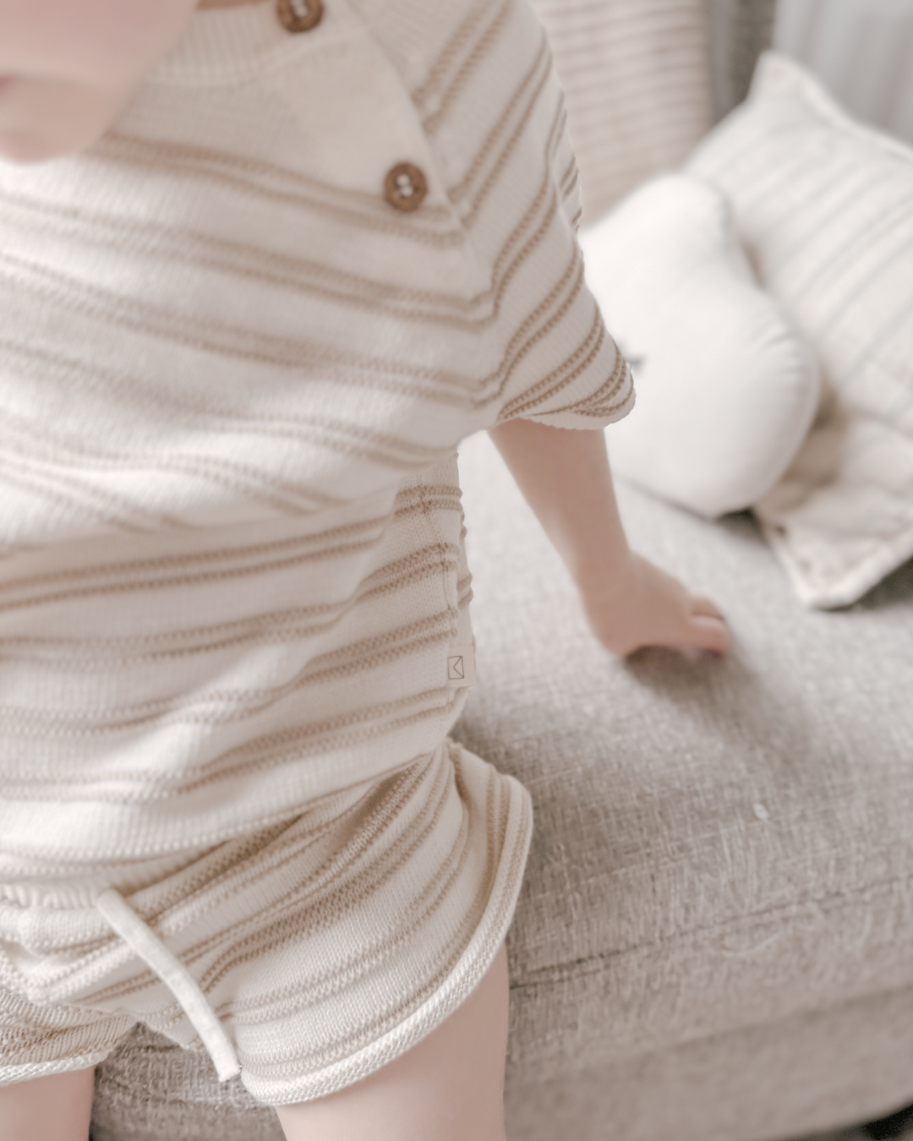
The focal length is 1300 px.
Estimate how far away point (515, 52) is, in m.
0.472
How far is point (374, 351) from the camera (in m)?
0.465
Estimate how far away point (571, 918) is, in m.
0.613
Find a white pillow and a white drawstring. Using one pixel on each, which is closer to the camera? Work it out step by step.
White pillow: at (697, 349), depth ≈ 76.2 cm
White drawstring: at (172, 979), depth ≈ 51.4 cm
Comparison: 51.4 < 76.2
Closer to the camera: white drawstring
